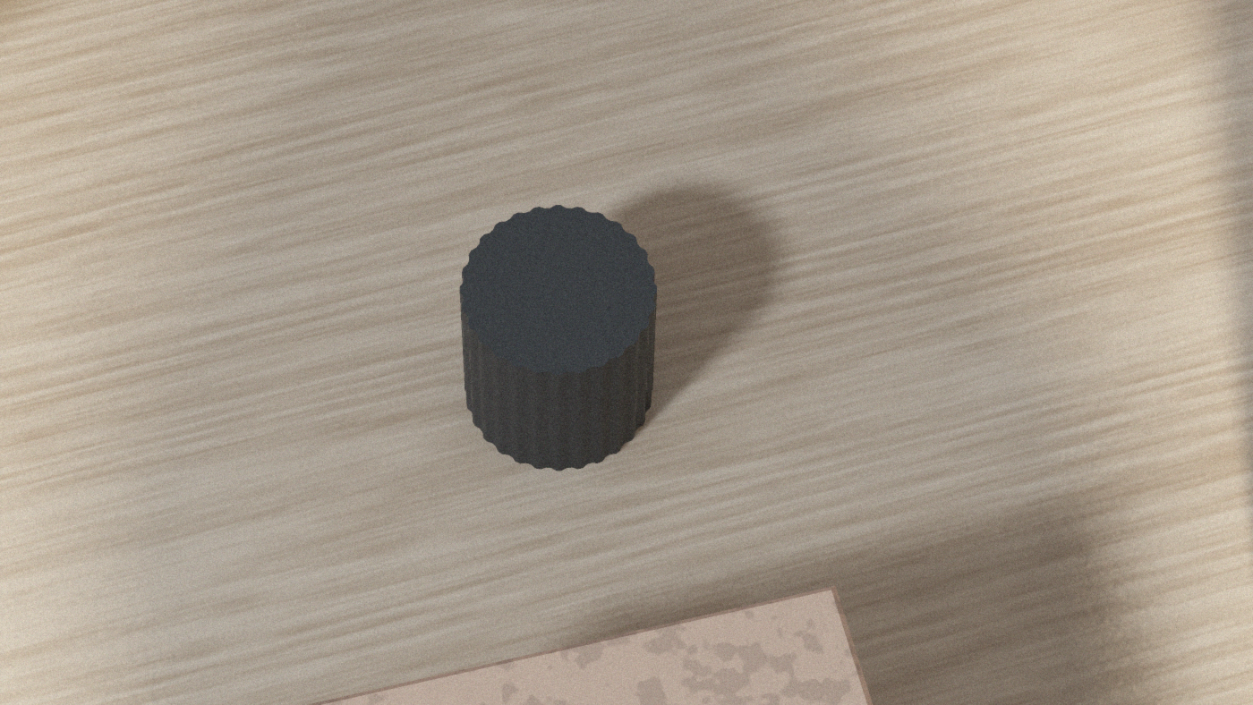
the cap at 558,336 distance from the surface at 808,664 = 75 mm
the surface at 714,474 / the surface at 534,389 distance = 34 mm
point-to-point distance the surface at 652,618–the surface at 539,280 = 49 mm
